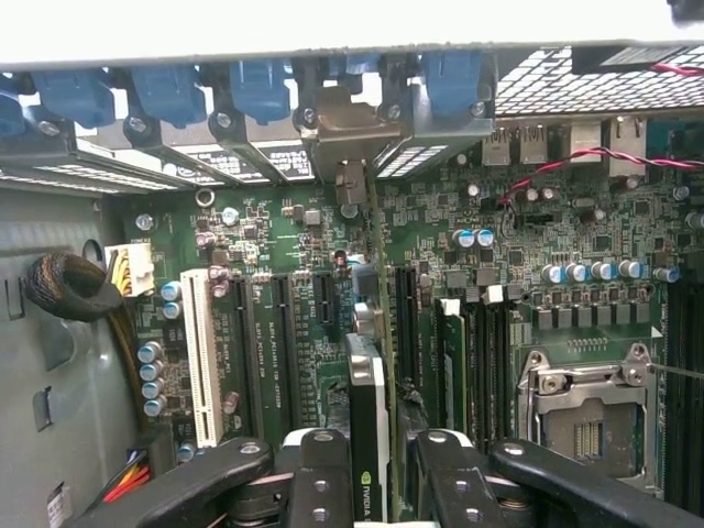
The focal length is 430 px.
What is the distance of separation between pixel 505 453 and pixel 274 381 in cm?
14.5

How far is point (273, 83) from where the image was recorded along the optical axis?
0.302 ft

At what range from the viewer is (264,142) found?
10.9 centimetres

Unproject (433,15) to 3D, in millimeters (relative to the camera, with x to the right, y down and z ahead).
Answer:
(12, -37, 63)

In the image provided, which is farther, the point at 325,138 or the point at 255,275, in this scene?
the point at 255,275

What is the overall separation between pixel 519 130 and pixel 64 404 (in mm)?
224

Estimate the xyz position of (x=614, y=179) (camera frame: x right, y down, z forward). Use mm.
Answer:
(133, -45, 217)

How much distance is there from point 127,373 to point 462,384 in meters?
0.164

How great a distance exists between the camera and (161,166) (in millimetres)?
149

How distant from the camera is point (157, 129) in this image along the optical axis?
0.103 metres

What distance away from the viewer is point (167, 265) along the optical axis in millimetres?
212

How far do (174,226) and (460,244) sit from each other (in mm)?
140

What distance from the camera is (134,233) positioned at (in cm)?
21.0

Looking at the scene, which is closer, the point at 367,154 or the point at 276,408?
the point at 367,154

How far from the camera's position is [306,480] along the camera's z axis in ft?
0.276

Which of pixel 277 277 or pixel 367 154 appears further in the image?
pixel 277 277

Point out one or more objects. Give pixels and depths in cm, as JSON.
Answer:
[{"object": "gpu", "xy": [369, 418], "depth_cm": 12.8}, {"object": "motherboard", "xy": [517, 298], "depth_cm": 20.3}]

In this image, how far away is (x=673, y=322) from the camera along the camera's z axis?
22.6cm
